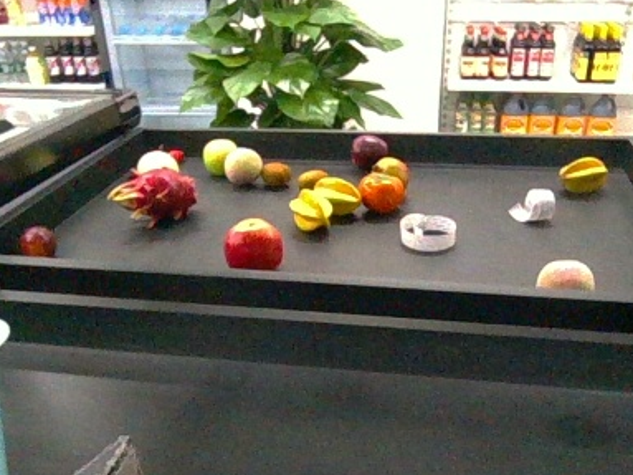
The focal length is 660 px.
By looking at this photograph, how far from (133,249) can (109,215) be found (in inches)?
6.72

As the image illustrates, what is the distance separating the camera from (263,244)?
3.495ft

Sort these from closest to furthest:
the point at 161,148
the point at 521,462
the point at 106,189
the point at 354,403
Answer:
the point at 521,462
the point at 354,403
the point at 106,189
the point at 161,148

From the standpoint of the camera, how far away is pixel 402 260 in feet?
3.663

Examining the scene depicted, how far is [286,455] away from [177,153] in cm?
107.2

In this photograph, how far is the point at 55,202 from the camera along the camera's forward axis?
1296 millimetres

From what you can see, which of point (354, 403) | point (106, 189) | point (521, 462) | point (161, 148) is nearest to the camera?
point (521, 462)

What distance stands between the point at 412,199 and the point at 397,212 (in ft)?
0.251

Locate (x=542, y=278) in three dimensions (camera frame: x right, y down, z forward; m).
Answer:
(0.334, 0.061, 0.955)

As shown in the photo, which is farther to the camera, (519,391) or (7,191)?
(7,191)

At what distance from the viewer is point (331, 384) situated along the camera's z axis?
0.803 meters

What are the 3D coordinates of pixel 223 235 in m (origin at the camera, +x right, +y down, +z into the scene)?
(-0.169, -0.001, 1.226)

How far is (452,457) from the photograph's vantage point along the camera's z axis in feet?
2.234

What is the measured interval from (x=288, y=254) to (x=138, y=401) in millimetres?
428

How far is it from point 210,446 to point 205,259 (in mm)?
474

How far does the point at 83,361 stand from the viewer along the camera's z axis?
0.873 m

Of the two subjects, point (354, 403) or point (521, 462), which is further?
point (354, 403)

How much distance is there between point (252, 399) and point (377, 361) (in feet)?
0.541

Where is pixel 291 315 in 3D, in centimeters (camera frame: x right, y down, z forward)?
(-3.1, 10.1, 84.2)

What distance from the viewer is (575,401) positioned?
0.748 meters

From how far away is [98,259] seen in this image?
115.9cm

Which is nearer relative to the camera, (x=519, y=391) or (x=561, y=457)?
(x=561, y=457)

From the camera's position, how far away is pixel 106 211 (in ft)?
4.431
